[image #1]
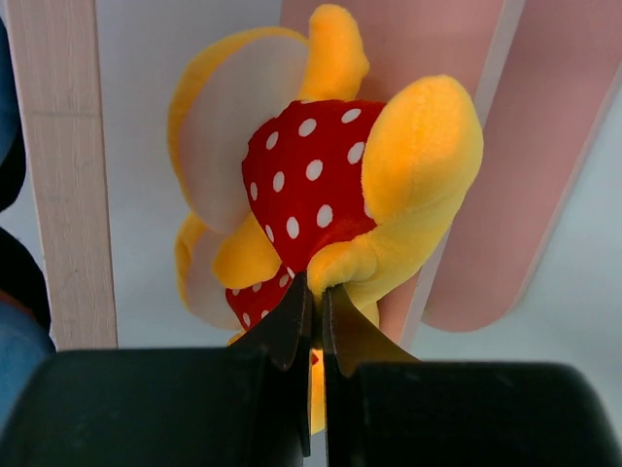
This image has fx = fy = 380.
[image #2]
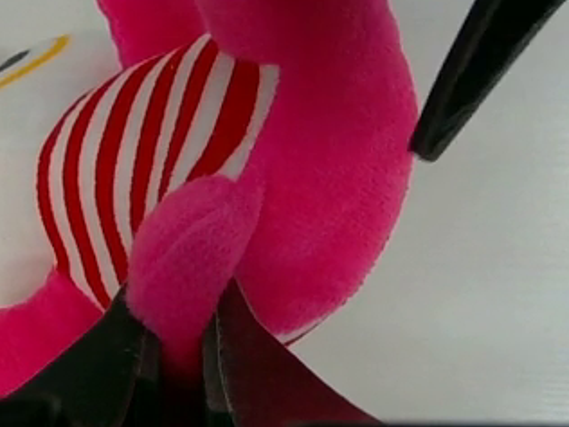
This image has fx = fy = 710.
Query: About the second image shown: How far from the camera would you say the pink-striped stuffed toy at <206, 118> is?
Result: 5.6 inches
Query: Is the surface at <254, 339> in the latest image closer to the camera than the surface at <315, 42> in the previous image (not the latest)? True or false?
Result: true
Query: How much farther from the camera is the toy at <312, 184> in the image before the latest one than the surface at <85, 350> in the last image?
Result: 2.0 inches
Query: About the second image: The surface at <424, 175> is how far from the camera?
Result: 13.0 inches
